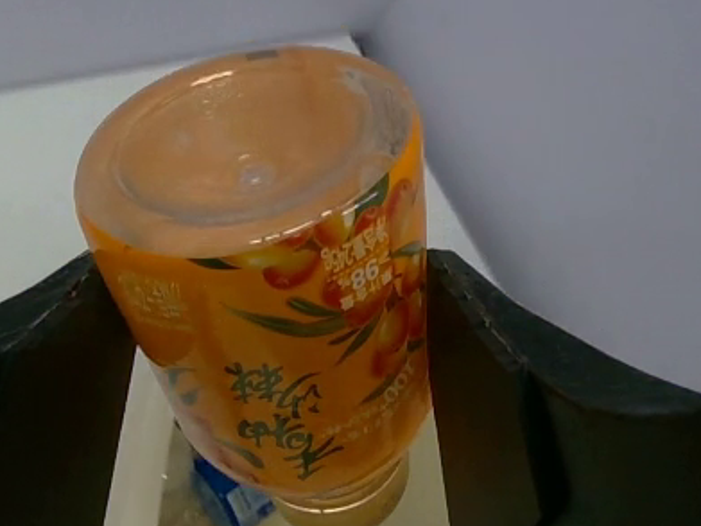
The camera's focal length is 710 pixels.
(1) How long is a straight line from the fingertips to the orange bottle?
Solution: 49mm
